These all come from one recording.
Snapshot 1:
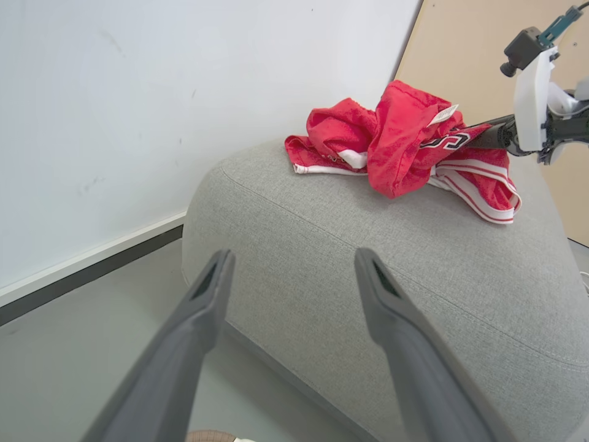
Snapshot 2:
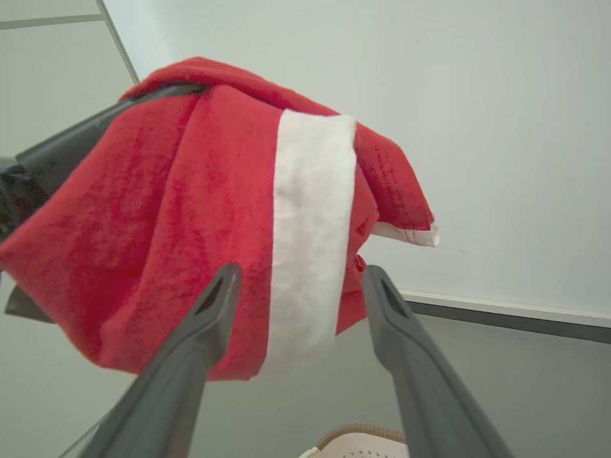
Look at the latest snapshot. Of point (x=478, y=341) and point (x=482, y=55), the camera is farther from point (x=478, y=341).
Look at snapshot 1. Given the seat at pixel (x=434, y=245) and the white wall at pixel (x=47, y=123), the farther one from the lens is the white wall.
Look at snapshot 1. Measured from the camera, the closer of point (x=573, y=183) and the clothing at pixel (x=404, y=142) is the clothing at pixel (x=404, y=142).
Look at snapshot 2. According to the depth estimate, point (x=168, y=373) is 2.5 inches from the camera.
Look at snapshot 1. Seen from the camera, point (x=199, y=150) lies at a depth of 27.1 inches.
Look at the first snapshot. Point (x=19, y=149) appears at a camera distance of 15.5 inches.
